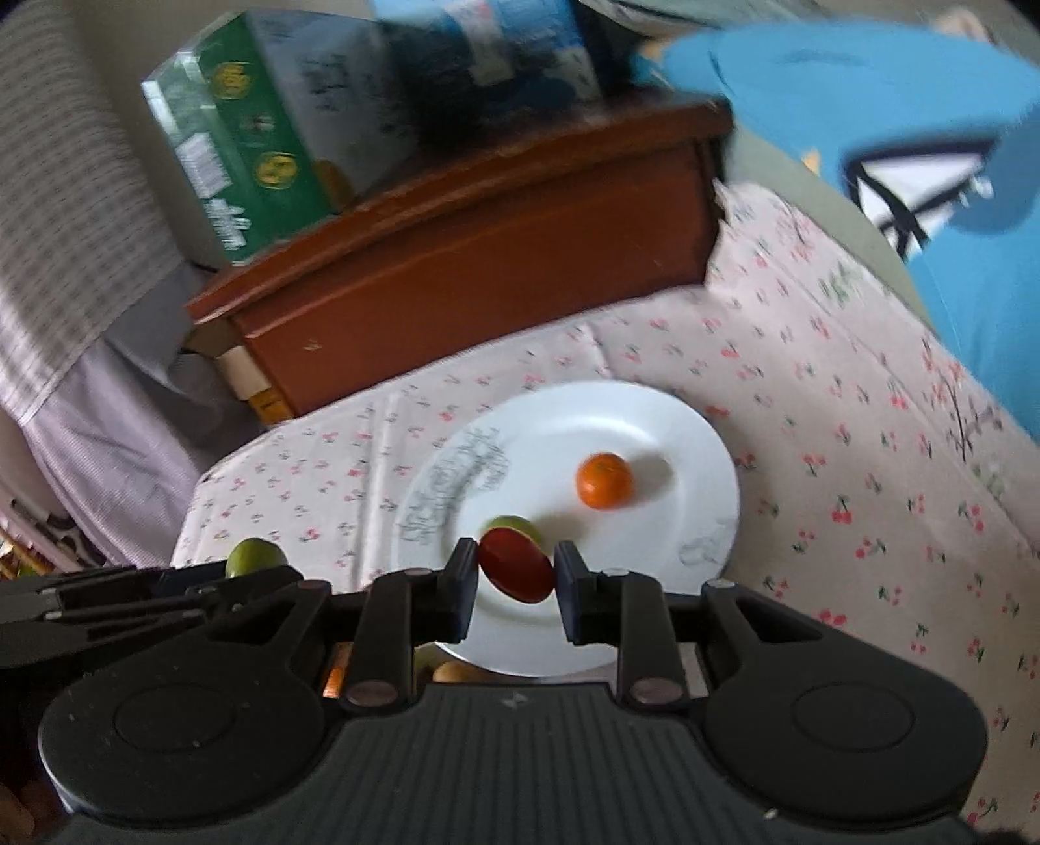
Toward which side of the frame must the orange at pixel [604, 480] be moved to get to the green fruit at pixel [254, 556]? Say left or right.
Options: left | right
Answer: left
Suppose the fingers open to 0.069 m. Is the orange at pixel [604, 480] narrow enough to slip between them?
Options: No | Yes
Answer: Yes
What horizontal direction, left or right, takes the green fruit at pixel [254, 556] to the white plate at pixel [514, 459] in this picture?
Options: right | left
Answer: right
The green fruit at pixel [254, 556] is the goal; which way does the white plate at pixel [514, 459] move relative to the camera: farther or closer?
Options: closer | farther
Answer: closer
